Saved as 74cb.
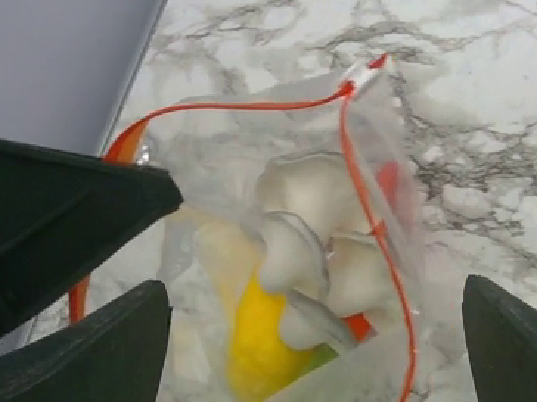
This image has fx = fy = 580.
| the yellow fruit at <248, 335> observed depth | 40.6 centimeters |
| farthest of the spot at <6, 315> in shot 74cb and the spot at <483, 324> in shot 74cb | the spot at <6, 315> in shot 74cb |
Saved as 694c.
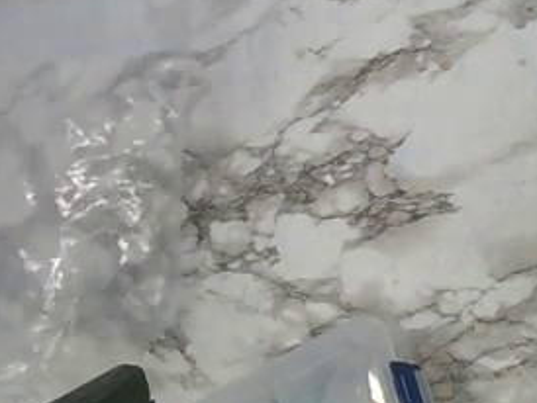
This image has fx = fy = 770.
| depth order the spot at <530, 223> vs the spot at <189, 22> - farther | the spot at <189, 22> |
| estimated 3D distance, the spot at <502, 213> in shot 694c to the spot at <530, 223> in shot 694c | 1.6 centimeters |
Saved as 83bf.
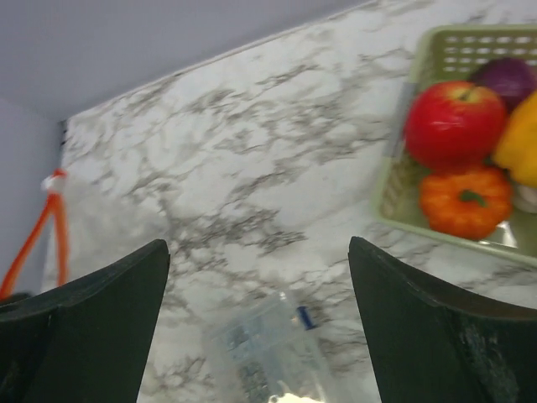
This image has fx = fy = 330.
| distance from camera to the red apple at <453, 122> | 26.6 centimeters |
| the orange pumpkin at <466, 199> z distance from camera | 30.3 centimeters |
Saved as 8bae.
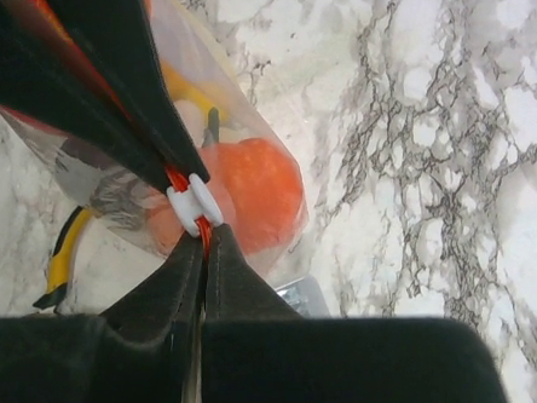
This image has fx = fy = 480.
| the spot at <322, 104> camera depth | 40.0 centimeters |
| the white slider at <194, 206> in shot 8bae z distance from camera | 13.1 centimeters |
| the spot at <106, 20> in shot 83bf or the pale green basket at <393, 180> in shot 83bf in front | the pale green basket at <393, 180> in shot 83bf |
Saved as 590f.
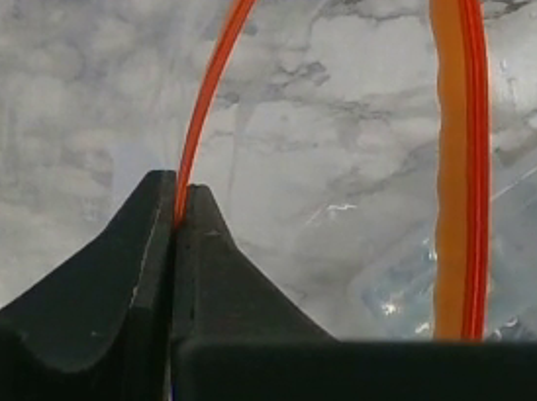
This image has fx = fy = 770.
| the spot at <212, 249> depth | 10.4 centimeters |
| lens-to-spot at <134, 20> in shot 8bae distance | 9.2 centimeters |
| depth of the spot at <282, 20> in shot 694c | 52.3 centimeters |
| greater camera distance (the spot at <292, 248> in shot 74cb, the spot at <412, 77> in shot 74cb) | the spot at <412, 77> in shot 74cb |
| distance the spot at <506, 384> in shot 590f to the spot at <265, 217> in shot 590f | 33.2 centimeters |
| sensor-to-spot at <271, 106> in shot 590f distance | 36.4 centimeters |
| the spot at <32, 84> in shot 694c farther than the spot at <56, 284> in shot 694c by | 10.9 centimeters |
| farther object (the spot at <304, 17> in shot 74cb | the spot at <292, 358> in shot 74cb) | the spot at <304, 17> in shot 74cb |
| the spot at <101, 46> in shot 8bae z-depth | 9.1 centimeters |
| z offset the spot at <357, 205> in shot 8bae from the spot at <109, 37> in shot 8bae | 30.5 centimeters |
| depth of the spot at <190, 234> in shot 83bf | 51.0 centimeters |
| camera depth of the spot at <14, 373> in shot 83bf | 6.1 centimeters |
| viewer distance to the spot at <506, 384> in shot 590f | 3.3 centimeters |
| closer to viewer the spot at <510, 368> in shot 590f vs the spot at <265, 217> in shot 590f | the spot at <510, 368> in shot 590f |
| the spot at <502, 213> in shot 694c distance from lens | 36.9 centimeters |
